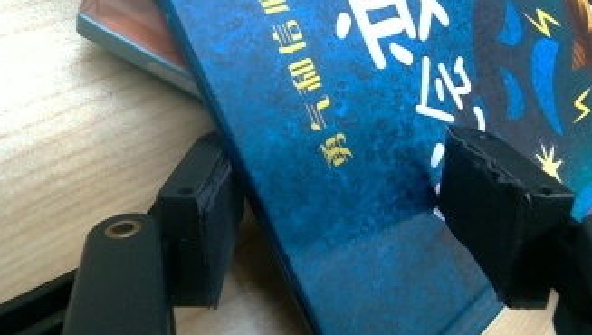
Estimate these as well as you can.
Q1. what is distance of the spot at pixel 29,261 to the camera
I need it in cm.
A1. 9.0 cm.

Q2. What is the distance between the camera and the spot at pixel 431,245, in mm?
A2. 99 mm.

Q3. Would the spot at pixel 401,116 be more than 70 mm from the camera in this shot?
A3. Yep.

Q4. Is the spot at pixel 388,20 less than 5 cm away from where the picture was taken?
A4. Nope.

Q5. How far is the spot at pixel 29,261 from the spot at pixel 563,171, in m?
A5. 0.167 m.

